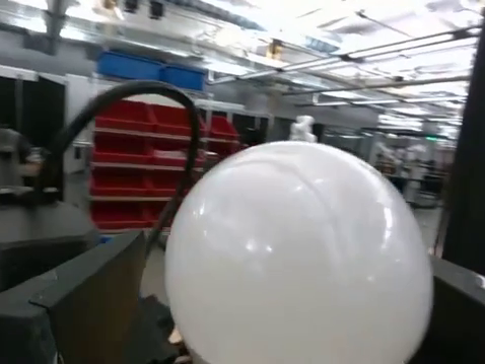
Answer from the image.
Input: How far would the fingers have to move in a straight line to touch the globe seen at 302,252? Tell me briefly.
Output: From the end effector fingertips to the globe seen at 302,252 it is 4.2 centimetres.
